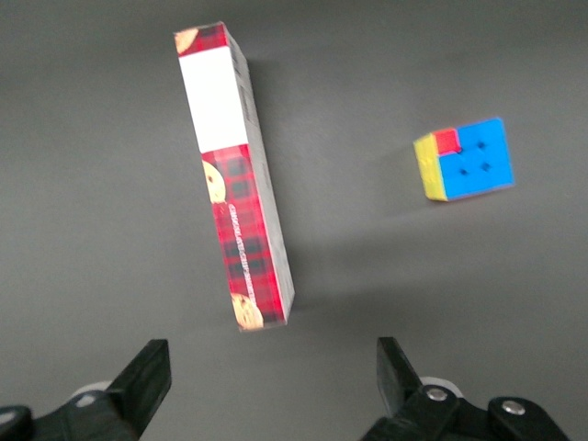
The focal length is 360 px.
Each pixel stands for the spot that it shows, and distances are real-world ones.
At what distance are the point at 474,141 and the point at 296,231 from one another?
0.586 ft

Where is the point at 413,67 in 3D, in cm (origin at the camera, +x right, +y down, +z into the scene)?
(11.1, -15.0, 33.6)

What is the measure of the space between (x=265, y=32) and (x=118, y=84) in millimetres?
157

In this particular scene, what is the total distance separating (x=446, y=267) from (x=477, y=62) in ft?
0.647

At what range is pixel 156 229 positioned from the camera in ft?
1.213

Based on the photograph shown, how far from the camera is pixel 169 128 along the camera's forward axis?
35.8 centimetres

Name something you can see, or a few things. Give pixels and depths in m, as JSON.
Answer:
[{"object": "red cookie box", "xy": [237, 178], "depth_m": 0.277}]

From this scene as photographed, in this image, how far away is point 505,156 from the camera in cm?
28.6

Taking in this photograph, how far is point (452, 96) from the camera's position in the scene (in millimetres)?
337

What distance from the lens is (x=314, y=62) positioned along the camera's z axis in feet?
1.125

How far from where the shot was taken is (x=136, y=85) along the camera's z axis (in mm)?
356

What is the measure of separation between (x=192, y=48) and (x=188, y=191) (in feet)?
0.468

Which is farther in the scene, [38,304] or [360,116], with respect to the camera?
[38,304]

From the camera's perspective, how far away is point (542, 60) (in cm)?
32.8

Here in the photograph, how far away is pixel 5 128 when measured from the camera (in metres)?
0.369

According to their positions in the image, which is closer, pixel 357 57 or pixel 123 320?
pixel 357 57

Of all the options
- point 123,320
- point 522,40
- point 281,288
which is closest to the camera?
point 281,288

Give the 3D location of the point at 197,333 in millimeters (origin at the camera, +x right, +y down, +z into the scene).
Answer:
(-105, 116, 379)
